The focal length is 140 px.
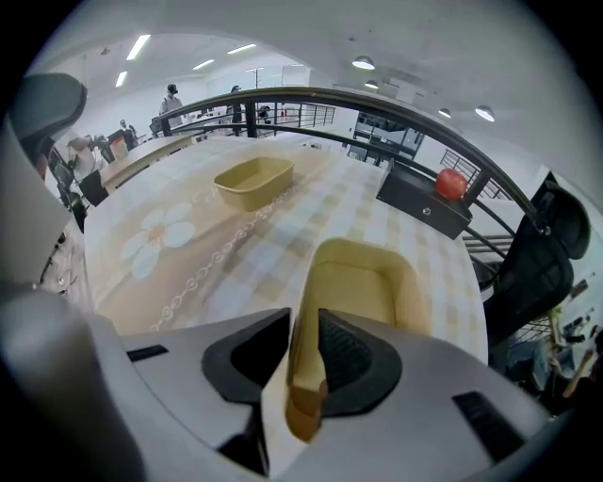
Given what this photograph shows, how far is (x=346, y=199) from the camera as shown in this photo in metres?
0.31

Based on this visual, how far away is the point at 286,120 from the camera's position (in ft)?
11.97

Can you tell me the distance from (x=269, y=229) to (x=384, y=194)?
0.28 metres

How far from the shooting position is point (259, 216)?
24.3 cm

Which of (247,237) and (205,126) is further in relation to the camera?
(205,126)

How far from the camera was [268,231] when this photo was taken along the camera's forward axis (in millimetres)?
225

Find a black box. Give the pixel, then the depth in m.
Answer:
(424, 202), 0.268 m

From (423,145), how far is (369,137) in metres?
2.39

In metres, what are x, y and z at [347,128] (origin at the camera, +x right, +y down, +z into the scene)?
(1.936, -4.976, 5.297)

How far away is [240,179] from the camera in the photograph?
0.30 meters

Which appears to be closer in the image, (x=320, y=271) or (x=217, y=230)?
(x=320, y=271)

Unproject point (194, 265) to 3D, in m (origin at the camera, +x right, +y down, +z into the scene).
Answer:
(-0.156, 0.037, 0.172)

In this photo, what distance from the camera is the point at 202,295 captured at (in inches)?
5.87

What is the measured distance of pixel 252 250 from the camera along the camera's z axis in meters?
0.20

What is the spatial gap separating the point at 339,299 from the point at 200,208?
0.30m

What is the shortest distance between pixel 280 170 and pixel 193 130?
1.49 meters

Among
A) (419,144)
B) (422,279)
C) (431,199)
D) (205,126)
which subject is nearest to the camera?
(422,279)

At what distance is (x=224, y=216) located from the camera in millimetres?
236
